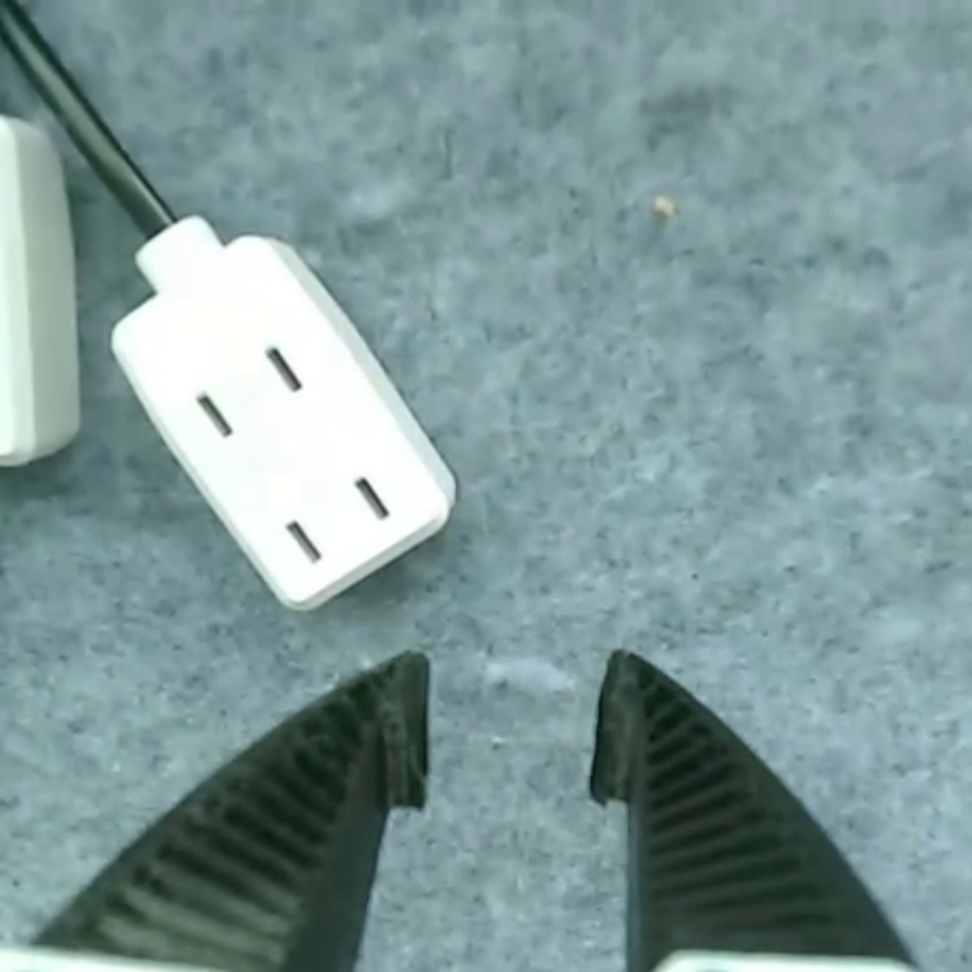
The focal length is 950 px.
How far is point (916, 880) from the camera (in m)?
0.164
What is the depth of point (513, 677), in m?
0.161
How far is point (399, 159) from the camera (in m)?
0.143
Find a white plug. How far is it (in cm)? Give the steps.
Position in the image: (258, 380)
Edge pixels: (161, 235), (381, 565)
Apparent size = √((381 − 161)² + (565 − 235)²) = 397 px
Real size ≈ 5.6 cm
Distance from the camera = focal length × real size ÷ apparent size = 950 × 5.6 ÷ 397 = 13.4 cm
